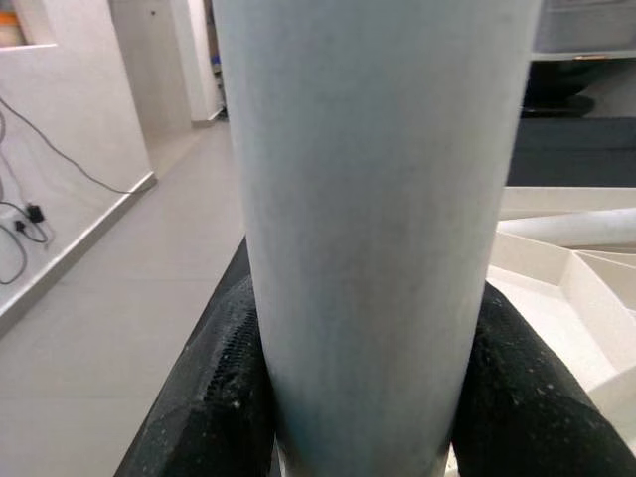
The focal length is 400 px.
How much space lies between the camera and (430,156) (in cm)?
5.1

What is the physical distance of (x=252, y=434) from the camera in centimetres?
6.0

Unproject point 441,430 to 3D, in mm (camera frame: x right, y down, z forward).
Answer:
(20, 32, 65)

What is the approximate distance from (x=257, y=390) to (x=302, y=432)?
0.01 meters

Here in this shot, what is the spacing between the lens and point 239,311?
7.0cm

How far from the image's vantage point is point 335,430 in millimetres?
62

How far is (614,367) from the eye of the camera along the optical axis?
0.861 feet

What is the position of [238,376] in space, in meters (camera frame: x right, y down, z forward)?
(-0.012, 0.021, 0.060)

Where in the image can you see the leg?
(378, 219)

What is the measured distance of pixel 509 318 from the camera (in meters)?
0.07

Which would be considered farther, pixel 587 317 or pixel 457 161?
pixel 587 317

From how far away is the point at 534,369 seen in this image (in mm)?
59

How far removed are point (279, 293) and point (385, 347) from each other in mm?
16

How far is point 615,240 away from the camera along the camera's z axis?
14.52 inches

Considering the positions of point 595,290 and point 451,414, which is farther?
point 595,290

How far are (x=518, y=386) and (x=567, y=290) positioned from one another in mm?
318

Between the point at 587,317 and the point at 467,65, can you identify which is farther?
the point at 587,317

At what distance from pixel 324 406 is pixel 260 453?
0.01 metres
